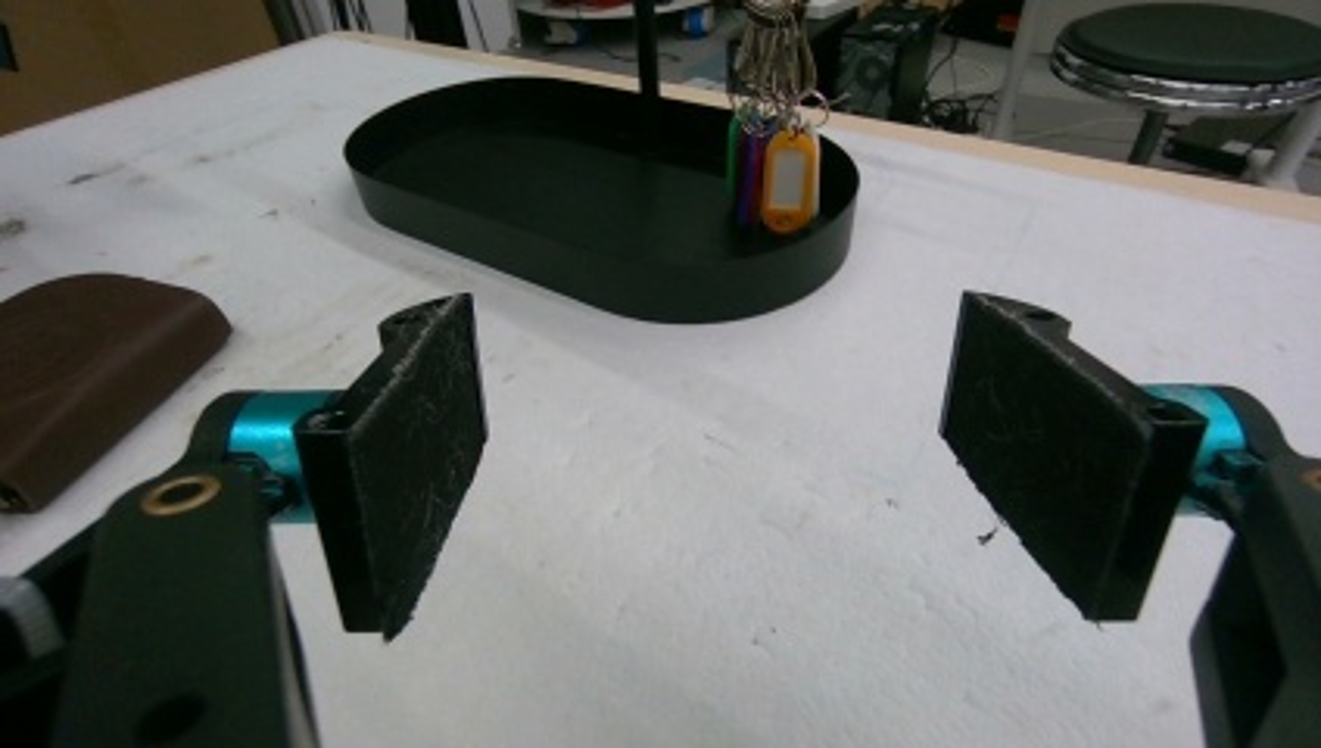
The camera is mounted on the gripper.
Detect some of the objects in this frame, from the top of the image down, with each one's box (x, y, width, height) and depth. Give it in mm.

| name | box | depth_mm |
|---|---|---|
| black round stool | [1050, 3, 271, 162] | 816 |
| black oval tray | [346, 78, 514, 246] | 369 |
| green key tag | [726, 112, 19, 87] | 315 |
| brown leather case | [0, 274, 231, 237] | 247 |

